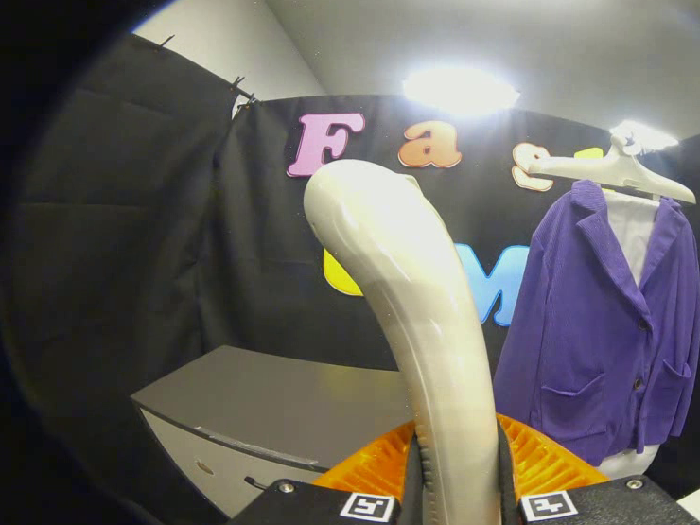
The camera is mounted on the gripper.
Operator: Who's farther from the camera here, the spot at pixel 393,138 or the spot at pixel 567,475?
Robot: the spot at pixel 393,138
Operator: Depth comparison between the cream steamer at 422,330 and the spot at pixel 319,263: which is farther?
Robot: the spot at pixel 319,263
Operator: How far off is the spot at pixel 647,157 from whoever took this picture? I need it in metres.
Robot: about 0.784 m
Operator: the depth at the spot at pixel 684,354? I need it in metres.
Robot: about 0.229 m
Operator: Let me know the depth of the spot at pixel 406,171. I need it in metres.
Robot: about 0.994 m
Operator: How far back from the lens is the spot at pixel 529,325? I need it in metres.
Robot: about 0.328 m
